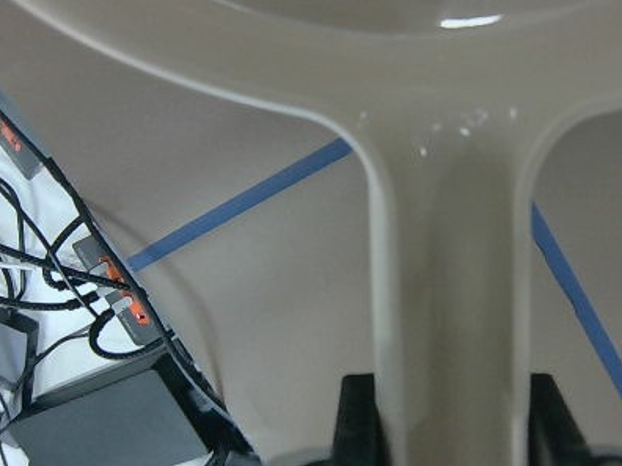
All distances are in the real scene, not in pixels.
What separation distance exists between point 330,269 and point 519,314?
10.77 inches

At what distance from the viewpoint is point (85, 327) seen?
0.578 meters

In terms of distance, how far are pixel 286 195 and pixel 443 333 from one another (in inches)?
10.52

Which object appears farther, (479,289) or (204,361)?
(204,361)

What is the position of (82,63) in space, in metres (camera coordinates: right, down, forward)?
(-0.125, -0.093, 0.423)

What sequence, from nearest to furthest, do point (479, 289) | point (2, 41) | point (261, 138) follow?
point (479, 289) < point (261, 138) < point (2, 41)

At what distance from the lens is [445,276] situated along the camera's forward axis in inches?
5.74

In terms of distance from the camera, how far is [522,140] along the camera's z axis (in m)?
0.143

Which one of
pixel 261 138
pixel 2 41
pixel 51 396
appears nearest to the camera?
pixel 261 138

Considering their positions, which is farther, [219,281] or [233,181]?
[219,281]

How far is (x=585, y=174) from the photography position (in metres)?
0.341

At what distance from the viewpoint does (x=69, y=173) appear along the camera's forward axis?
450 mm

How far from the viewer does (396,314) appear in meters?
0.144

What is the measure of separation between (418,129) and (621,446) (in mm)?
310

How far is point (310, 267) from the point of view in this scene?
16.41 inches

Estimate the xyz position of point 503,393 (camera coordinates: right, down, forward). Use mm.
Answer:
(38, 32, 141)

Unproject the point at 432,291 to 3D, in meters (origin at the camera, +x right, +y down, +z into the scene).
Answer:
(0.024, 0.012, 0.146)

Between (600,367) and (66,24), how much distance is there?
317 mm

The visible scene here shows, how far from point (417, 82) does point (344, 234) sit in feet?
0.809

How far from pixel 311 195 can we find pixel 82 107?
0.465 ft

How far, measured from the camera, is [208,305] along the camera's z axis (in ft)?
1.488

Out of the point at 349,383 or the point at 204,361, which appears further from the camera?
the point at 204,361

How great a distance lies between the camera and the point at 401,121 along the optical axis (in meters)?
0.148
